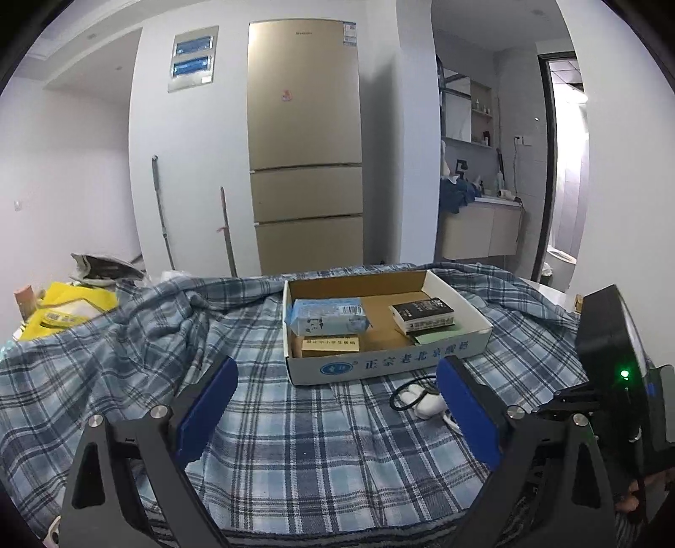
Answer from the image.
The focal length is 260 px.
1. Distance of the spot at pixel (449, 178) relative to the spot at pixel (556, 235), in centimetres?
~178.9 cm.
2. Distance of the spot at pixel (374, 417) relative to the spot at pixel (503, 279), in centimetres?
~35.5 cm.
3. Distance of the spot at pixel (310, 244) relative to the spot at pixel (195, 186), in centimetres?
~91.6 cm.
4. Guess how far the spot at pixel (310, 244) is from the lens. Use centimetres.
~124.6 cm.
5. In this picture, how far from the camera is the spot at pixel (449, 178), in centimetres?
~139.3 cm.
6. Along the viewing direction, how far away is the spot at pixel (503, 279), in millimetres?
~405 mm.
